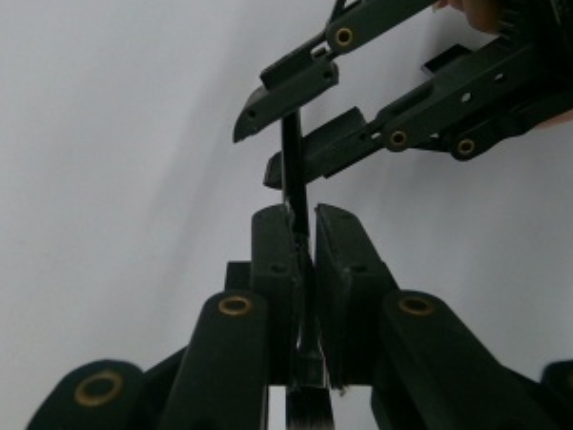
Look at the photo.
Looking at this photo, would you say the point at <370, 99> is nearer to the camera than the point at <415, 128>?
no
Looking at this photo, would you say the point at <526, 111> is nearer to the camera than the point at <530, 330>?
yes
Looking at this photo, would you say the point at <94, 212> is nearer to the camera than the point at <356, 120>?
no
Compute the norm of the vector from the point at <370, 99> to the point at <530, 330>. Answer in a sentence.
As the crow flies, the point at <370, 99> to the point at <530, 330> is 5.2 in.
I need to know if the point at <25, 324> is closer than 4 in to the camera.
no
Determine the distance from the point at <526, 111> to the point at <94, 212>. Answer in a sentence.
The point at <526, 111> and the point at <94, 212> are 7.8 in apart.
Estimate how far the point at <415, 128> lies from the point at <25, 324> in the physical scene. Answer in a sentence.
A straight line from the point at <25, 324> to the point at <415, 128> would be 8.0 in long.
